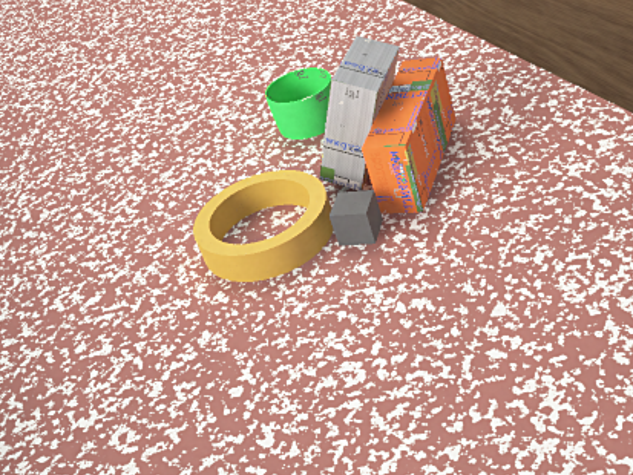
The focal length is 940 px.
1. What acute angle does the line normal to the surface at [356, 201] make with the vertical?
0°.
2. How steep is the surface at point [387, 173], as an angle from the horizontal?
90°.
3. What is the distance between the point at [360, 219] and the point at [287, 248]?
5 cm.
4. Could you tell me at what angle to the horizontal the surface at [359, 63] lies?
22°.
